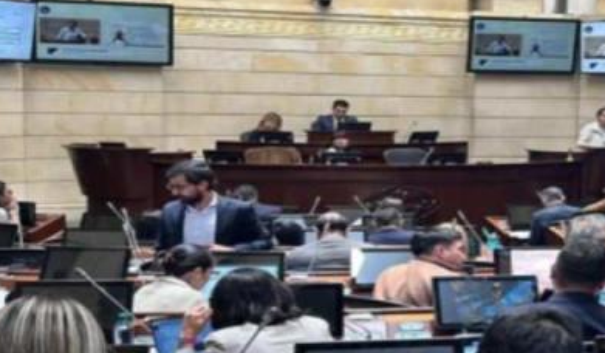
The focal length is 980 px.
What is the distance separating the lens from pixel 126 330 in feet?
15.3

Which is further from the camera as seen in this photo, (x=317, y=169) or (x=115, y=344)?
(x=317, y=169)

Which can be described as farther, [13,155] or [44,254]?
[13,155]

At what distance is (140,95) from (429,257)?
9.27 meters

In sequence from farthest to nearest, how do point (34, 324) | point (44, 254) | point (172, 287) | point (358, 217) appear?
point (358, 217) → point (44, 254) → point (172, 287) → point (34, 324)

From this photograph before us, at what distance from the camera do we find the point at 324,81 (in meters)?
14.8

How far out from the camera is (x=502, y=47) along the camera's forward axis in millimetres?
14610

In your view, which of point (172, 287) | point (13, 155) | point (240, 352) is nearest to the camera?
point (240, 352)

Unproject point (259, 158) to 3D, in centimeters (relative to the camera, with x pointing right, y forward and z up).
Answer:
(-48, 1161, 20)

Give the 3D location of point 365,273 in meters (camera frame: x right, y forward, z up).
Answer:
(0.38, 5.88, -0.58)

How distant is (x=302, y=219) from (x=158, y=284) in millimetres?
3918

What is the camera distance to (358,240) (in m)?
7.21

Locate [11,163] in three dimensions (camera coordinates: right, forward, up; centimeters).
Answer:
(-373, 1359, 16)

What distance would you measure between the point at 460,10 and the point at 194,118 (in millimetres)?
4368

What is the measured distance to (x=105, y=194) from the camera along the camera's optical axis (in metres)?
11.9

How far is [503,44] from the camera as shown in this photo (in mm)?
14607

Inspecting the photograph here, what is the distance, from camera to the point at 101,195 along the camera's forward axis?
11971 mm

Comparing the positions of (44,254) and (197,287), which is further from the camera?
(44,254)

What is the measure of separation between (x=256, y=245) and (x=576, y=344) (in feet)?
15.4

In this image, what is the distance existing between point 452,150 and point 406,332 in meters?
8.14

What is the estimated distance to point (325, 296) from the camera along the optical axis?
14.3ft

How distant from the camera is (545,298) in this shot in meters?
4.78

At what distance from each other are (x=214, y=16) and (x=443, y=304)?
10459 mm
